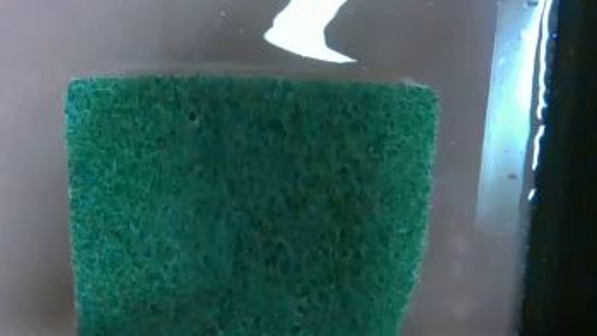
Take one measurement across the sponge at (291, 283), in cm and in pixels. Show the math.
Real span ≈ 5.2 cm
Edges: (75, 283), (413, 283)
Span in pixels = 413 - 75 = 338 px
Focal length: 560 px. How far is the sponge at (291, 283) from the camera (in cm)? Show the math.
Distance = focal length × real span / span in pixels = 560 × 5.2 / 338 = 8.6 cm
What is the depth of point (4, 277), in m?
0.114
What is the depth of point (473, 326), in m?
0.113
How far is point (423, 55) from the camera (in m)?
0.106
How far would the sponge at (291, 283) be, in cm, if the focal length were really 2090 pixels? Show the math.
Distance = focal length × real span / span in pixels = 2090 × 5.2 / 338 = 32.2 cm
